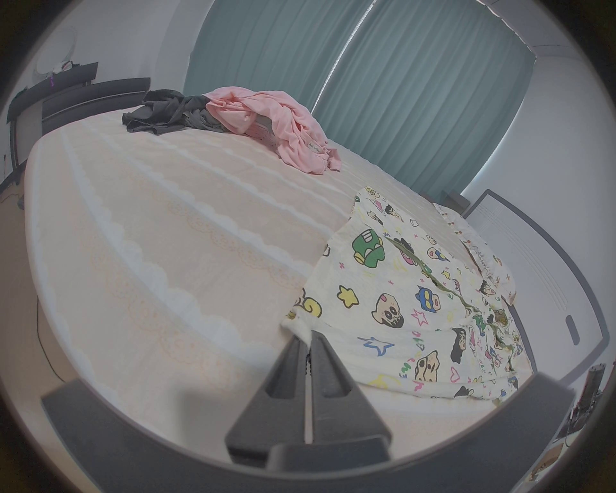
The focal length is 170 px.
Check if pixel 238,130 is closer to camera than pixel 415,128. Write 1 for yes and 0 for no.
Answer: 1
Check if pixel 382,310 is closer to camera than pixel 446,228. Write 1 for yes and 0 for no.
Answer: 1
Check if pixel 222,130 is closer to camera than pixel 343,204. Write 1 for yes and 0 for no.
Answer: 0
